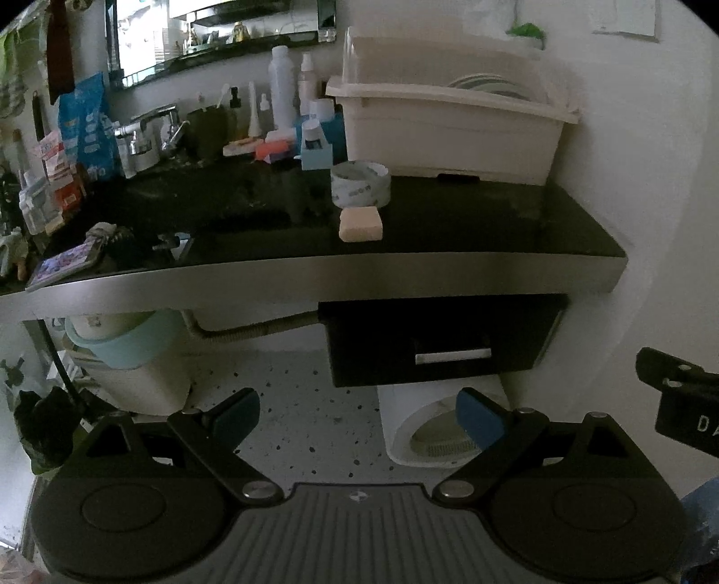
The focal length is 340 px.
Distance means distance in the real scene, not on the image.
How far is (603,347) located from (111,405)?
148.2 cm

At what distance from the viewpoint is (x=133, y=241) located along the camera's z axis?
0.41 meters

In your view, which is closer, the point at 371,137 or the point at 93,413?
the point at 371,137

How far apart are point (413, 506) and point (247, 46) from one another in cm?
82.3

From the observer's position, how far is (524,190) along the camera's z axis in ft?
1.60

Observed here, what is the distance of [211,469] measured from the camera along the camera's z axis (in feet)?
0.21

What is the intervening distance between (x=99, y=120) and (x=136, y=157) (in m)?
0.16

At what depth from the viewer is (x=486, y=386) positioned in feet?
2.33

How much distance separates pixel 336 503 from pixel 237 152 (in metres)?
0.74

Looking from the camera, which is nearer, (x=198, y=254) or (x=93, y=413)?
(x=198, y=254)

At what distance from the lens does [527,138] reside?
440 mm

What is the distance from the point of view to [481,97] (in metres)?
0.38

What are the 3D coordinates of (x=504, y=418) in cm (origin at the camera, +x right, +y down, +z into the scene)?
(4.5, 3.2, 9.0)

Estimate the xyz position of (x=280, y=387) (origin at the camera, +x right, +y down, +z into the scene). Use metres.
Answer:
(-0.258, 0.257, 1.101)

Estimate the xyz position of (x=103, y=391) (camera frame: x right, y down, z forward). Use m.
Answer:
(-1.020, 0.322, 1.038)

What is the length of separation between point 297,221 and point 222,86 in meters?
0.50

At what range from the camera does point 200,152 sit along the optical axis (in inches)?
25.14

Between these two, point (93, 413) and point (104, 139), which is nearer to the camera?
point (104, 139)

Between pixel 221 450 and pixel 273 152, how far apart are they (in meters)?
0.61

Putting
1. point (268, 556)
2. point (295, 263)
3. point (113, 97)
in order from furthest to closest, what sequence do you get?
1. point (113, 97)
2. point (295, 263)
3. point (268, 556)

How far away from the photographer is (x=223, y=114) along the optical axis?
61.3cm

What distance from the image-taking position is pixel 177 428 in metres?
0.08

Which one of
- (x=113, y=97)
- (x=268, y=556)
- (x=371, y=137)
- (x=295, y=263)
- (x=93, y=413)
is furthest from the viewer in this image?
(x=93, y=413)
